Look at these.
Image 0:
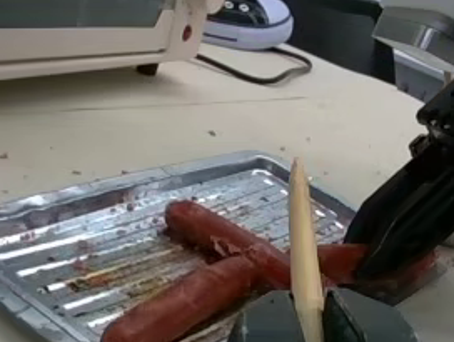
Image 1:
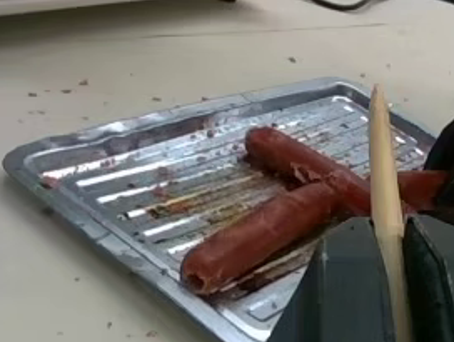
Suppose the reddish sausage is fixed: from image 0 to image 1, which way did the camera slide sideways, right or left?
Left.
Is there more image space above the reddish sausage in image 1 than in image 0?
No.
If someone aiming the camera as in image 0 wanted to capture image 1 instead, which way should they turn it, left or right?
Left.
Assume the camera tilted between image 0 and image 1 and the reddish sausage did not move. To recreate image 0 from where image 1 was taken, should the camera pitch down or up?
Up.
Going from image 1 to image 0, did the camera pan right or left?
Right.
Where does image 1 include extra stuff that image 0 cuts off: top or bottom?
Bottom.
